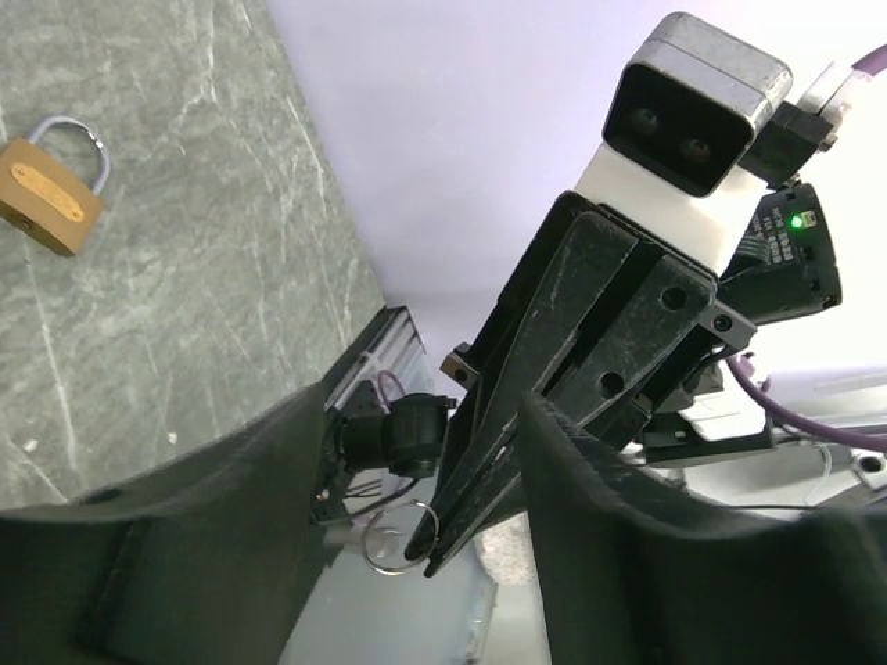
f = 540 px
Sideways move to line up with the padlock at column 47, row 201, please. Just about 262 millimeters left.
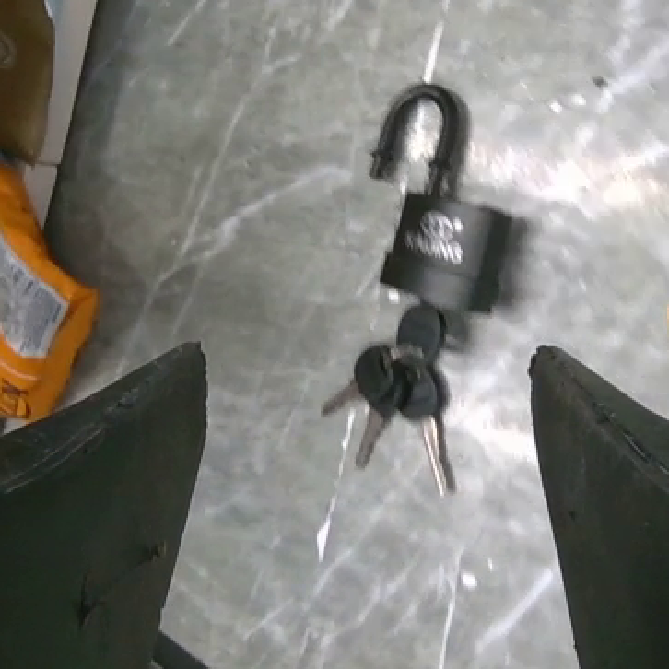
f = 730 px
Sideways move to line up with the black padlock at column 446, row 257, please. Just about 28 millimeters right.
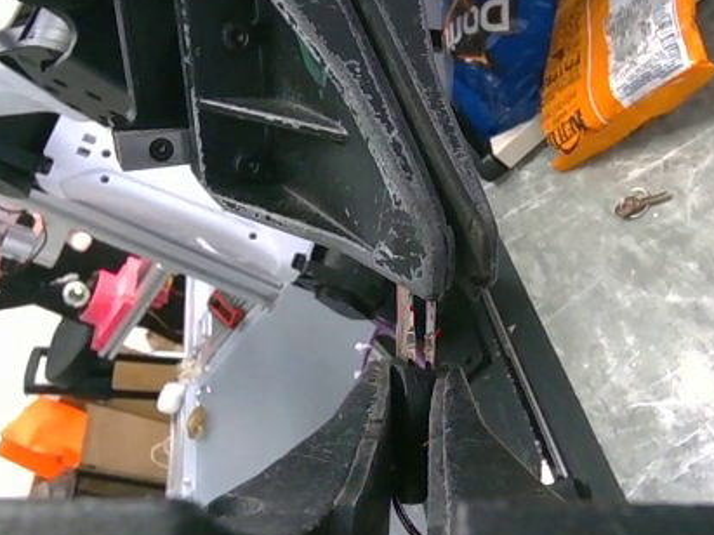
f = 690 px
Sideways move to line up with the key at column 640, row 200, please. Just about 149 millimeters right.
